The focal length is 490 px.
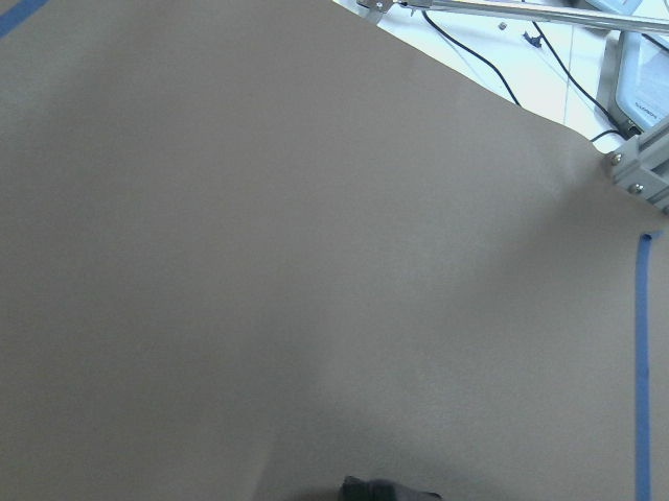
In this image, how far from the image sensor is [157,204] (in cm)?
22.9

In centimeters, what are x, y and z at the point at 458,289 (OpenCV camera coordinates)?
(6.8, 2.0, 26.8)

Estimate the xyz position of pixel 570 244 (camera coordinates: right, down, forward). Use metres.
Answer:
(0.152, -0.006, 0.315)

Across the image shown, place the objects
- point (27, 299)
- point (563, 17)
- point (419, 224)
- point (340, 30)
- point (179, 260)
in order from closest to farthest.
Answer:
point (27, 299)
point (179, 260)
point (419, 224)
point (340, 30)
point (563, 17)

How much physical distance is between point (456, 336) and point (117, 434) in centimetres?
16.4

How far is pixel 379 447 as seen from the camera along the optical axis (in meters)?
0.214

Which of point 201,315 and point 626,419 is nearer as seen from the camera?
point 201,315

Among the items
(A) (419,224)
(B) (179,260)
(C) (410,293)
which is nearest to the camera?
(B) (179,260)

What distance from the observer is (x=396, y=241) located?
0.878 ft

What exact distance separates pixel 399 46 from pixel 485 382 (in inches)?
9.29

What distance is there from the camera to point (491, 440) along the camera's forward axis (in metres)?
0.235

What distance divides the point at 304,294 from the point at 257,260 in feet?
0.092

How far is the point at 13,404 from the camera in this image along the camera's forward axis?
0.175 meters

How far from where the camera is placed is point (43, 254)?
20.2 centimetres

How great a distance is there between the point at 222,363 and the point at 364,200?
120 millimetres

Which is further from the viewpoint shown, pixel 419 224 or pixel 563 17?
pixel 563 17

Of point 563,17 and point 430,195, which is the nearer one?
point 430,195

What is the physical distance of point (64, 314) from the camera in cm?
19.4

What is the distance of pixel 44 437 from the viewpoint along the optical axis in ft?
0.571

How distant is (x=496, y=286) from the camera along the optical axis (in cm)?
27.8

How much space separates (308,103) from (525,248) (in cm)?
15.9

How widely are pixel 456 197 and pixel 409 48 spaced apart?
0.409ft

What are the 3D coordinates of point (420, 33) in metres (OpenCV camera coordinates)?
(0.096, -0.246, 0.543)
